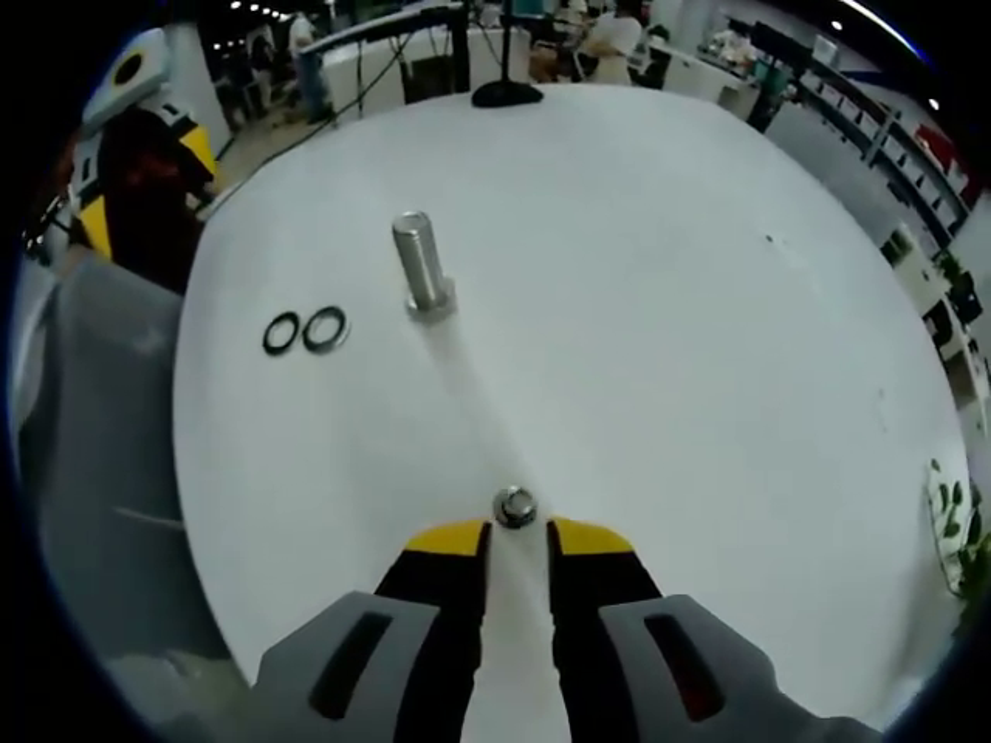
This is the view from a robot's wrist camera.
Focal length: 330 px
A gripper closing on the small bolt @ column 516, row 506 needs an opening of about 2.0 centimeters.
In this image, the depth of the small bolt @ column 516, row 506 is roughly 14.5 centimeters.
